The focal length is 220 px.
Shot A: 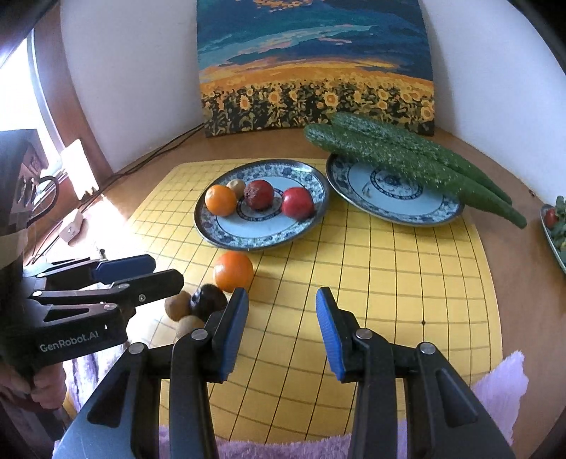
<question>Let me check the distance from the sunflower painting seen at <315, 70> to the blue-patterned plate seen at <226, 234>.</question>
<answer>It's about 0.346 m.</answer>
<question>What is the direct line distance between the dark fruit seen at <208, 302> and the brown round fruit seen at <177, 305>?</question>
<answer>Around 0.029 m.</answer>
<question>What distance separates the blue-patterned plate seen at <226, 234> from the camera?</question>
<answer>Looks like 0.208 m.</answer>
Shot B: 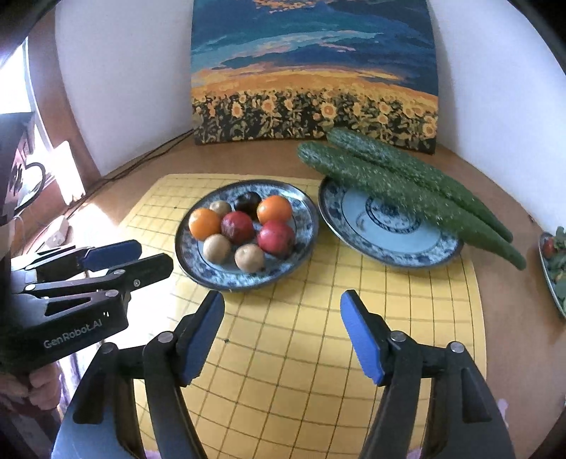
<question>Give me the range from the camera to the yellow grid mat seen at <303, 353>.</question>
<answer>About 0.139 m.</answer>
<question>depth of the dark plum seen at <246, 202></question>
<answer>0.210 m, roughly.</answer>
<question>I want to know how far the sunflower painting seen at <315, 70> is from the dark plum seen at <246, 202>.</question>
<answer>Estimated: 0.285 m.</answer>
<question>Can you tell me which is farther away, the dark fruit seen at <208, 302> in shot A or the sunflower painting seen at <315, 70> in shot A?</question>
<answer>Probably the sunflower painting.</answer>
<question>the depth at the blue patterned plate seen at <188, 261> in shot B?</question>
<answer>The camera is 0.188 m from the blue patterned plate seen at <188, 261> in shot B.</answer>
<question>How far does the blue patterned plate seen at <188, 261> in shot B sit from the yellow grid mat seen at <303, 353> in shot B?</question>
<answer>About 0.130 m apart.</answer>
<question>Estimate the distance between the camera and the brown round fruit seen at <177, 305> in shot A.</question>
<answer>I'd estimate 0.143 m.</answer>
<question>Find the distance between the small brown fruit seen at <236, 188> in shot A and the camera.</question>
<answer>It's 0.229 m away.</answer>
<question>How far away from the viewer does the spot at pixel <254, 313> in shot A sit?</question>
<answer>Estimated at 0.156 m.</answer>
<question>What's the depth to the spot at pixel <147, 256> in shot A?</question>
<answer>Close to 0.157 m.</answer>
